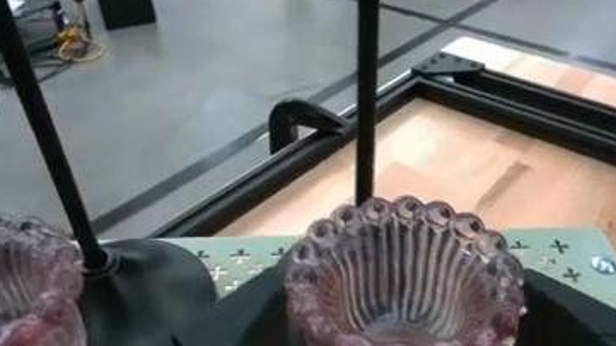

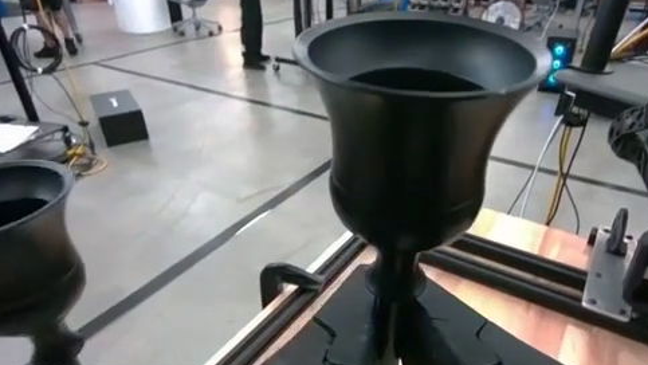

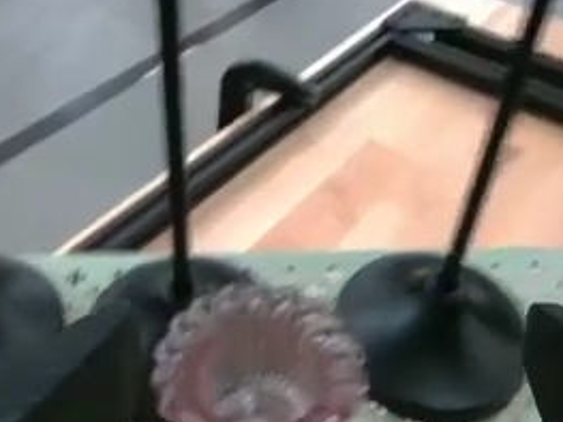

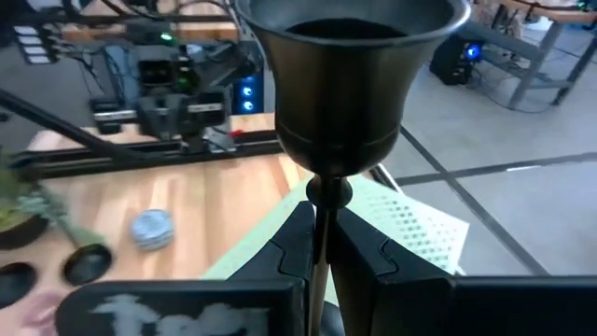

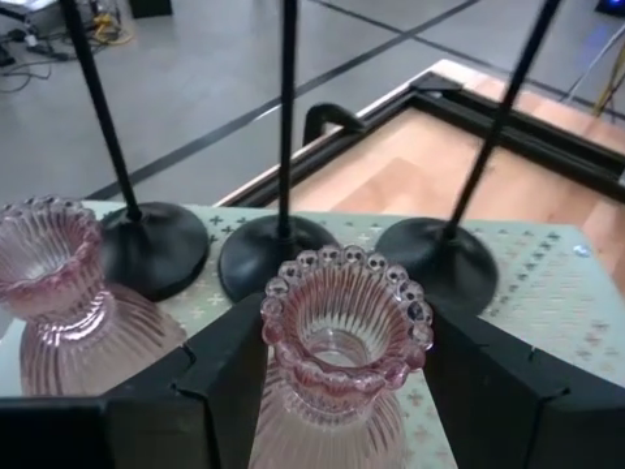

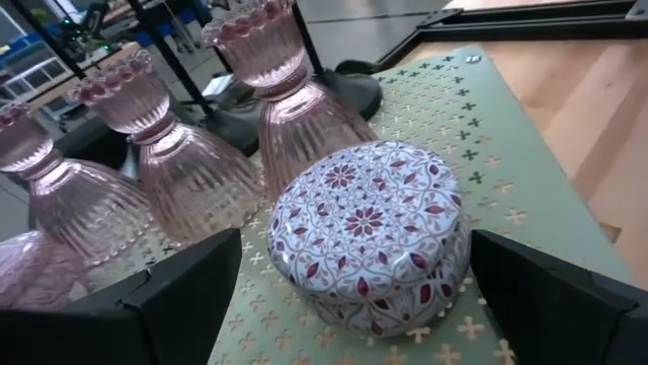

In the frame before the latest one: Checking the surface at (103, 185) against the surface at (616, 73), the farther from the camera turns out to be the surface at (103, 185).
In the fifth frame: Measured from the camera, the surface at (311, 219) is 0.25 m away.
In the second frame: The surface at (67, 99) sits 3.71 m from the camera.
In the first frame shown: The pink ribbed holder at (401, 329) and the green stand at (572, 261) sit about 0.13 m from each other.
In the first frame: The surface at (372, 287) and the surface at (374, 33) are 0.06 m apart.
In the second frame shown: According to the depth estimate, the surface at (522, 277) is 0.53 m from the camera.
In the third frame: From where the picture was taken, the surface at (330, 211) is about 0.48 m away.
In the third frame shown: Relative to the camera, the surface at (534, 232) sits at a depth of 0.48 m.
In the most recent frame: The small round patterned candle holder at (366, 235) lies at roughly 0.08 m from the camera.
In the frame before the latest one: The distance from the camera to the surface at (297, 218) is 0.23 m.
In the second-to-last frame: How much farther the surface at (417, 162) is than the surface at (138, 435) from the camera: 0.49 m.
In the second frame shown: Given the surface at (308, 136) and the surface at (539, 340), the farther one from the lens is the surface at (308, 136).
